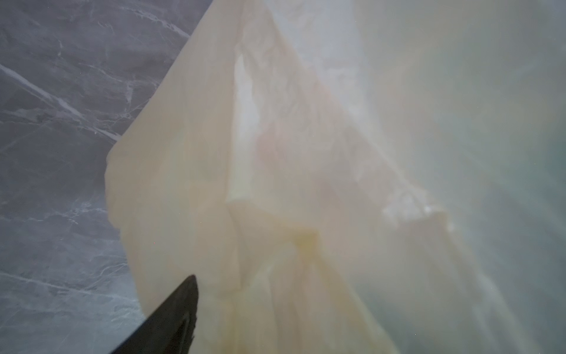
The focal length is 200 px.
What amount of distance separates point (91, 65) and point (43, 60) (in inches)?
1.29

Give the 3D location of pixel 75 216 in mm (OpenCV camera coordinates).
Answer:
(-169, 34, 166)

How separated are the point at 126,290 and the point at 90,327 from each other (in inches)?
1.34

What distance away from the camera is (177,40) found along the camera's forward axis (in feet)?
0.668

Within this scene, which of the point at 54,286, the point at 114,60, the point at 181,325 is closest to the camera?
the point at 181,325

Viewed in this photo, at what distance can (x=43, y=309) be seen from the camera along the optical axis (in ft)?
0.510

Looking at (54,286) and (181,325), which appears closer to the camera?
(181,325)

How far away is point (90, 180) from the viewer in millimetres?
171

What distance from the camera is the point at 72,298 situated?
16.2 centimetres

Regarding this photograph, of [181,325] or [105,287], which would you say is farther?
[105,287]

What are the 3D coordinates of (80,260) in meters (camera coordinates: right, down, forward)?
(-0.163, 0.068, 0.165)

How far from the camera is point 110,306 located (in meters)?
0.170

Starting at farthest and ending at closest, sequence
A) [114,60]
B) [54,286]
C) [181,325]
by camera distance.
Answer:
[114,60], [54,286], [181,325]

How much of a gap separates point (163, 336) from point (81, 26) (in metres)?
0.249

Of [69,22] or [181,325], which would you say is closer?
[181,325]

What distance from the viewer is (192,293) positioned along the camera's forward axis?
0.084 meters

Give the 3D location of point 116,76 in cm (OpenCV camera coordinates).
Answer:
(-14.8, -8.4, 18.4)

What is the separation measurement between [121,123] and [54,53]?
0.241ft

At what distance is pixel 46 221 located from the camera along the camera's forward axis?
160 mm

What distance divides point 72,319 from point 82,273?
3.3cm

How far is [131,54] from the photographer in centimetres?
18.9

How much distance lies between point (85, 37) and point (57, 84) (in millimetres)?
46

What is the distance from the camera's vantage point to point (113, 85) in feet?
0.598
